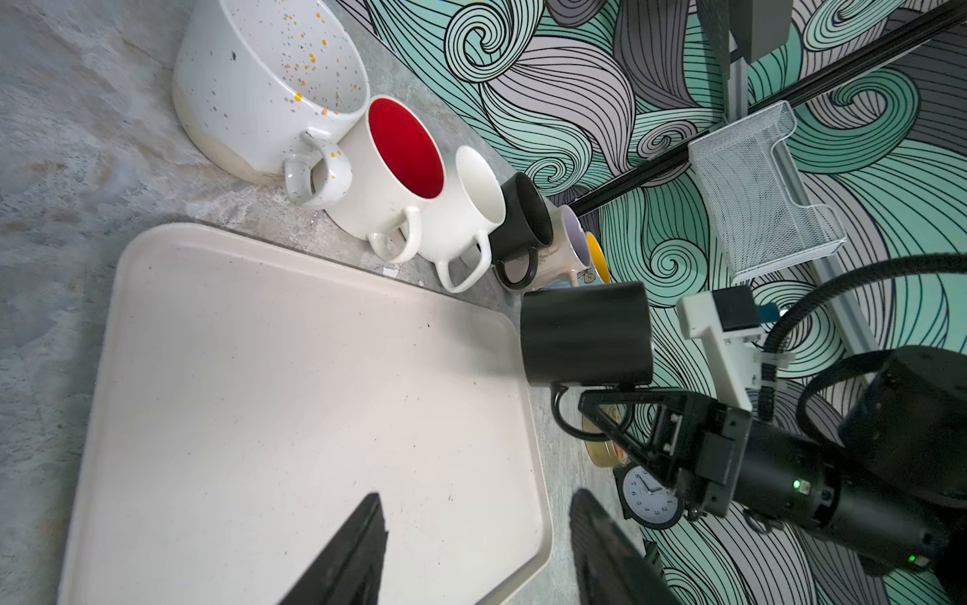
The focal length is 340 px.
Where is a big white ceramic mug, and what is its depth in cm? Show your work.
Position in the image: (391, 147)
Edge pixels: (362, 238), (412, 113)
Size in the image = √((412 - 362)² + (238 - 113)²) = 135 px
True size ≈ 11.0 cm
Depth = focal length · true size / size in the image = 340 · 11.0 / 135 = 27.7 cm
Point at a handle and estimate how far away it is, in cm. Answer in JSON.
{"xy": [334, 183], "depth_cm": 20.3}
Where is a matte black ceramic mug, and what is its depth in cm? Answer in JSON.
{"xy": [525, 232], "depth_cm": 37.4}
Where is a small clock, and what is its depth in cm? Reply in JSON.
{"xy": [649, 502], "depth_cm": 58.5}
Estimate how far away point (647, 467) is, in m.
0.248
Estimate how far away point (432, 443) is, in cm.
30.3
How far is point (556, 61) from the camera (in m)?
0.549
